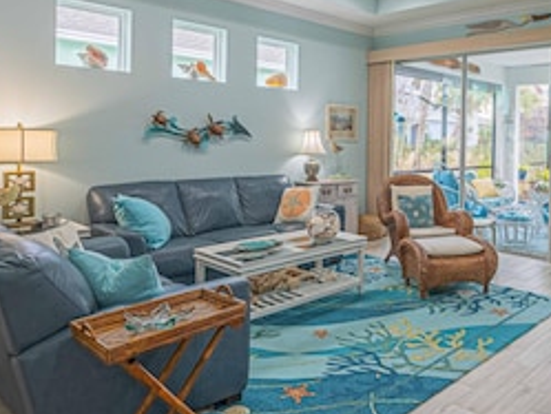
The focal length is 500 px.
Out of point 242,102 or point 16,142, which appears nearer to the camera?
point 16,142

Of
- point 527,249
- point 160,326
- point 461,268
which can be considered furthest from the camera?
point 527,249

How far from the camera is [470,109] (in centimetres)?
568

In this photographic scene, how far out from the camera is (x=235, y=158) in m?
5.54

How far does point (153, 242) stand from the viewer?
4.27 metres

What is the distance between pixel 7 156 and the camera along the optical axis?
414 cm

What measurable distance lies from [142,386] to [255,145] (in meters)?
3.55

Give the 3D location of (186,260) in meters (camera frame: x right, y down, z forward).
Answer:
(-0.57, 0.36, 4.15)

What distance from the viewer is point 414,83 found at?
6.16m

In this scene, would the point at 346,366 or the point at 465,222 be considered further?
the point at 465,222

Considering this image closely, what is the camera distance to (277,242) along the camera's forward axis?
3.98 meters

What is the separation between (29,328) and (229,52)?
3.75 metres

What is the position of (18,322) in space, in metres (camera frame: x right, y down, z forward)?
(-0.87, 0.39, 2.22)

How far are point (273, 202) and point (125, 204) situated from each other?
1.48 meters

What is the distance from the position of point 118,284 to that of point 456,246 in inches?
103

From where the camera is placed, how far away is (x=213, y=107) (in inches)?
210

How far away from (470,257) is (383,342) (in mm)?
1190

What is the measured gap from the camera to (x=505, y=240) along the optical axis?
5.64 m

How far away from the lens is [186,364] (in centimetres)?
251

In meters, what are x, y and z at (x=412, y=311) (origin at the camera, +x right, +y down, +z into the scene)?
(1.07, 0.77, 3.73)

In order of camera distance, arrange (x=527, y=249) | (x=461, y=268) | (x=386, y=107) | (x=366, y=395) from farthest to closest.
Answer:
(x=386, y=107), (x=527, y=249), (x=461, y=268), (x=366, y=395)

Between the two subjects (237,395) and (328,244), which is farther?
(328,244)

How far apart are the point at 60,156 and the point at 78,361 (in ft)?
9.00
